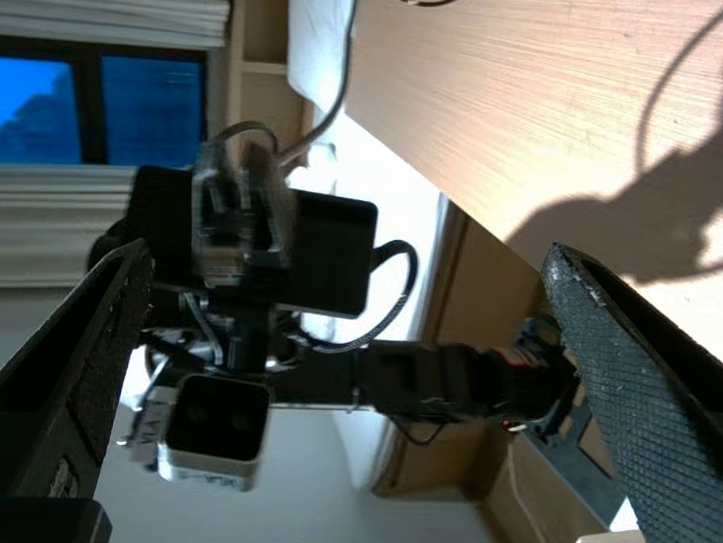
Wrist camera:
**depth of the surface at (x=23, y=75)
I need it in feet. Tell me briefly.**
It's roughly 6.8 feet from the lens.

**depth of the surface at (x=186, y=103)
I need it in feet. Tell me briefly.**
It's roughly 7.7 feet from the lens.

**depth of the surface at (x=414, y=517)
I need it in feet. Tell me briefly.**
It's roughly 5.9 feet from the lens.

